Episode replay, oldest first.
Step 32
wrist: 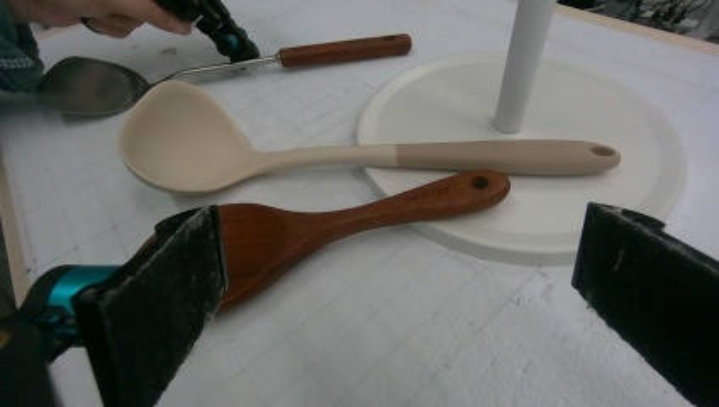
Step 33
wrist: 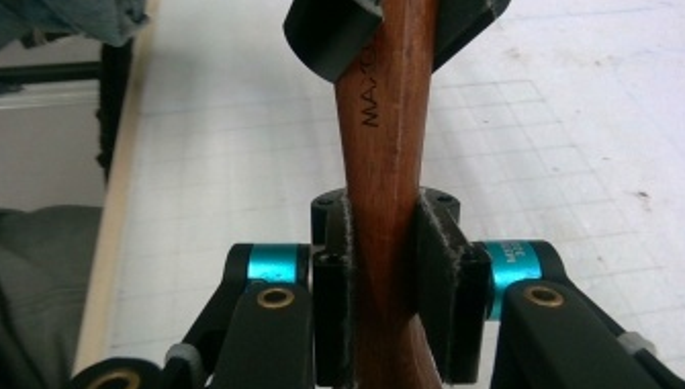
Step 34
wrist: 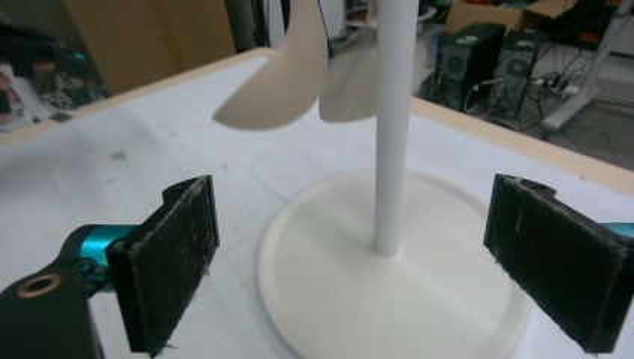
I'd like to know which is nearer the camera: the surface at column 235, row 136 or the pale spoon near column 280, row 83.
The nearer to the camera, of the surface at column 235, row 136 and the pale spoon near column 280, row 83, is the pale spoon near column 280, row 83.
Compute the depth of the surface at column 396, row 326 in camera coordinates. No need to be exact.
From where the picture was taken, the surface at column 396, row 326 is about 21 cm away.
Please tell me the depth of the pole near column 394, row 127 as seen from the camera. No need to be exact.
Looking through the camera, the pole near column 394, row 127 is about 19 cm away.
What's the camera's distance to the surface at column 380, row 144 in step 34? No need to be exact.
The surface at column 380, row 144 in step 34 sits 20 cm from the camera.
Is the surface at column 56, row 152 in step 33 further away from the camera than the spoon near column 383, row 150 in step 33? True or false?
True.
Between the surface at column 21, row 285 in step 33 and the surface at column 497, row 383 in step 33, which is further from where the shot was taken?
Of the surface at column 497, row 383 in step 33 and the surface at column 21, row 285 in step 33, the one farther from the camera is the surface at column 21, row 285 in step 33.
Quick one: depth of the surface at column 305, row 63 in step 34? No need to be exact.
The surface at column 305, row 63 in step 34 appears at a camera distance of 17 cm.
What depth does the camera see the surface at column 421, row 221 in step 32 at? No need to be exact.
The estimated depth of the surface at column 421, row 221 in step 32 from the camera is 20 cm.
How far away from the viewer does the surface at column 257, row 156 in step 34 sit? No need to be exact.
The range from the camera to the surface at column 257, row 156 in step 34 is 40 cm.
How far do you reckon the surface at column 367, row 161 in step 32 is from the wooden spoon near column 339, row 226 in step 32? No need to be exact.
A straight line from the surface at column 367, row 161 in step 32 to the wooden spoon near column 339, row 226 in step 32 would be 6 cm long.
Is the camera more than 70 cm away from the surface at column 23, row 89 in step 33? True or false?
True.
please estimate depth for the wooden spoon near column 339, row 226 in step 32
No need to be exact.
Along the camera's viewing axis, the wooden spoon near column 339, row 226 in step 32 is 20 cm out.
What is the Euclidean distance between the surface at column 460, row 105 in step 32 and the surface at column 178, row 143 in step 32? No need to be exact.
The surface at column 178, row 143 in step 32 lies at a distance from the surface at column 460, row 105 in step 32 of about 20 cm.
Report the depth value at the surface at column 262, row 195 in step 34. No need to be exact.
Relative to the camera, the surface at column 262, row 195 in step 34 sits at a depth of 34 cm.
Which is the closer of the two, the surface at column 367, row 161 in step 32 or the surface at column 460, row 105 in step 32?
Between the surface at column 367, row 161 in step 32 and the surface at column 460, row 105 in step 32, the lens is nearest to the surface at column 367, row 161 in step 32.
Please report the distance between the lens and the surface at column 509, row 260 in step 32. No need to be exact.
The camera is separated from the surface at column 509, row 260 in step 32 by 19 cm.
